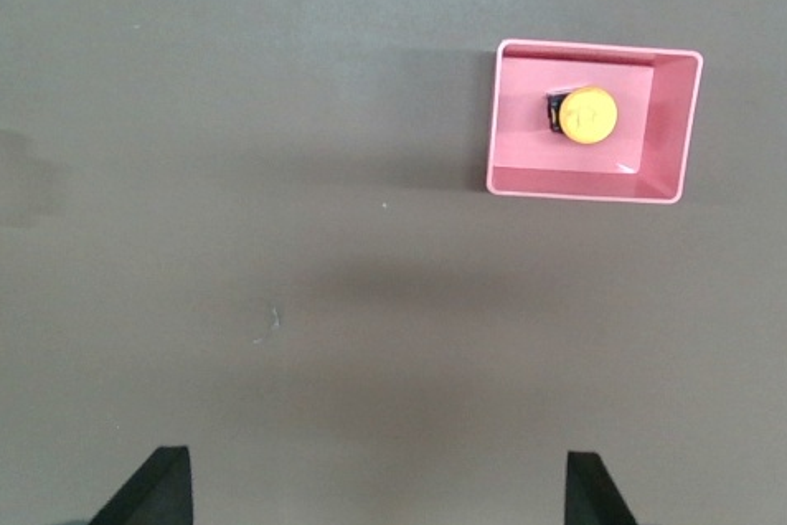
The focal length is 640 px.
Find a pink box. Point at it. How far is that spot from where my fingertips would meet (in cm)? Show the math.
Where the fingertips would meet: at (384, 468), depth ≈ 16.4 cm
Pink box: at (637, 165), depth ≈ 53.2 cm
Ahead = object depth − fingertip depth = 53.2 − 16.4 = 36.8 cm
Right of the fingertips ≈ 18.7 cm
Down from the fingertips ≈ -11.8 cm
Distance = √(ahead² + right² + down²) = √(36.8² + 18.7² + (-11.8)²) = 42.9 cm
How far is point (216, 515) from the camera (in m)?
0.613
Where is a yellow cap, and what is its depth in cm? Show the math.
Location: (589, 108)
Edge pixels: (558, 114), (616, 114)
Span in pixels = 616 − 558 = 58 px
Physical span ≈ 3.9 cm
Depth = focal length × physical span / span in pixels = 640 × 3.9 / 58 = 43.0 cm
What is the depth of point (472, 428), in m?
0.595
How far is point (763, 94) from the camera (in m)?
0.521
